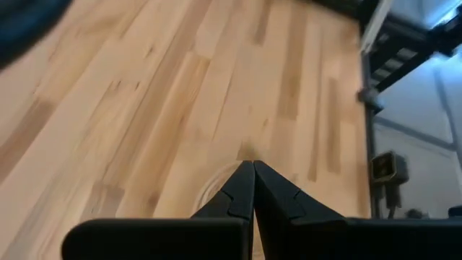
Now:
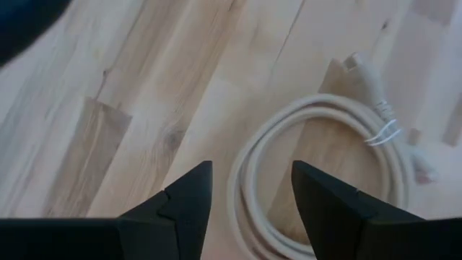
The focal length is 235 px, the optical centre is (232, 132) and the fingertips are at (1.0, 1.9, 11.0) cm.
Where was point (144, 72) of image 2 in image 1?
[132, 162]
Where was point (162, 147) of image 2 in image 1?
[145, 207]
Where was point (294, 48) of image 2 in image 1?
[219, 138]
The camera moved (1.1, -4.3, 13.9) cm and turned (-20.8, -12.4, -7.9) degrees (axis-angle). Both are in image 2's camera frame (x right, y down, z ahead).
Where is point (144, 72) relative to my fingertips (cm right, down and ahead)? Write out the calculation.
In image 1: (132, 162)
Lens distortion: small
Corrected for the turn = (132, 162) rotated by (20.8, 12.4, 7.9) degrees = (189, 66)
Parallax in x = 189 - 144 = 45 px
Pixels from centre = 189 - 232 = -43 px
Depth = (focal length * move right - pixels from centre * move ahead) / parallax = (235 * 1.1 - (-43) * 13.9) / 45 = (258.5 - (-597.7)) / 45 = 856.2 / 45 = 19.0 cm
Right of the camera = (x - centre x) * depth / focal length = (144 - 232) * 19.0 / 235 = -7.1 cm
Down from the camera = (y - centre y) * depth / focal length = (72 - 132) * 19.0 / 235 = -4.9 cm
Offset = (right, down, depth) - fingertips = (-7.1, -4.9, 19.0) - (1.0, 1.9, 11.0) = (-8.1, -6.8, 8.0) cm
Would closing now pinch that exact spot? no
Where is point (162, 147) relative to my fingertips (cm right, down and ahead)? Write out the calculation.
In image 1: (145, 207)
Lens distortion: small
Corrected for the turn = (145, 207) rotated by (20.8, 12.4, 7.9) degrees = (199, 110)
Parallax in x = 199 - 162 = 37 px
Pixels from centre = 199 - 232 = -33 px
Depth = (focal length * move right - pixels from centre * move ahead) / parallax = (235 * 1.1 - (-33) * 13.9) / 37 = (258.5 - (-458.7)) / 37 = 717.2 / 37 = 19.4 cm
Right of the camera = (x - centre x) * depth / focal length = (162 - 232) * 19.4 / 235 = -5.8 cm
Down from the camera = (y - centre y) * depth / focal length = (147 - 132) * 19.4 / 235 = 1.2 cm
Offset = (right, down, depth) - fingertips = (-5.8, 1.2, 19.4) - (1.0, 1.9, 11.0) = (-6.8, -0.7, 8.4) cm
Would closing now pinch that exact spot? no
